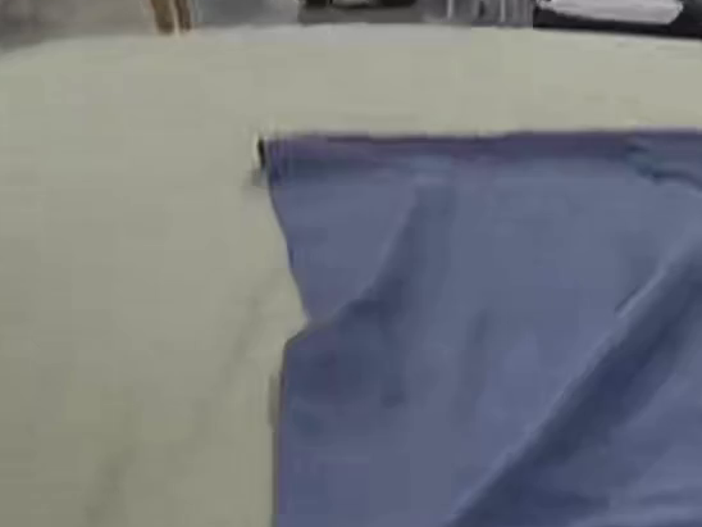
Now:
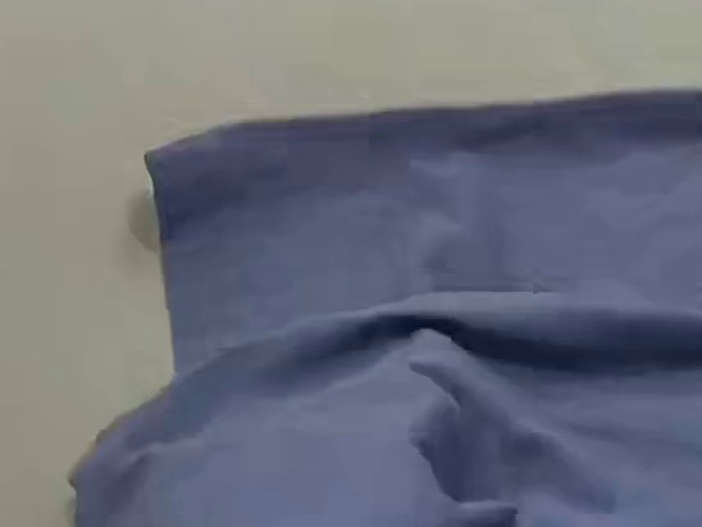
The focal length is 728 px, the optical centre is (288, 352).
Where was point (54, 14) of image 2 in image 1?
[172, 77]
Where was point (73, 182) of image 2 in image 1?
[214, 163]
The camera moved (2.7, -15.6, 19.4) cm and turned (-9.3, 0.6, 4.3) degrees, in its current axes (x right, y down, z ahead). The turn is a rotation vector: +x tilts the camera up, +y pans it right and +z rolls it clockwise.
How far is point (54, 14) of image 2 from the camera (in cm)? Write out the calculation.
Same point in image 1: (172, 77)
Lens distortion: too large to triangulate
Estimated depth ≈ 58.1 cm
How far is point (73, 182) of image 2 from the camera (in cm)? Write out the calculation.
Same point in image 1: (214, 163)
Lens distortion: too large to triangulate
Estimated depth ≈ 35.5 cm
